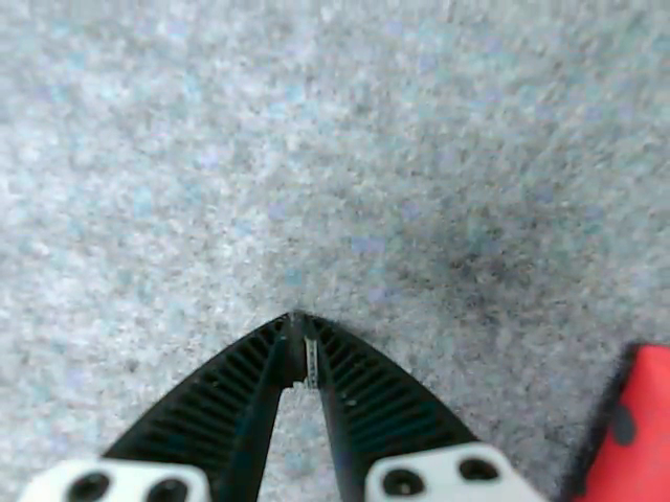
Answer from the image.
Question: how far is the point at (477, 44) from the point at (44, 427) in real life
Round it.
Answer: 14 centimetres.

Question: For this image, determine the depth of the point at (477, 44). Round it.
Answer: 9 centimetres.

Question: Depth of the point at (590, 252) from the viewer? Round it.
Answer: 11 centimetres.

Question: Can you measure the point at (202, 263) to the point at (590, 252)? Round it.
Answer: 9 centimetres.

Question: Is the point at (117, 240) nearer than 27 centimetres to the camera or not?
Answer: Yes.

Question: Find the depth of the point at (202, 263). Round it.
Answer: 11 centimetres.

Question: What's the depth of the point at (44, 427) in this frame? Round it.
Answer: 13 centimetres.

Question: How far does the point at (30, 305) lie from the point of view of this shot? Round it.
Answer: 11 centimetres.

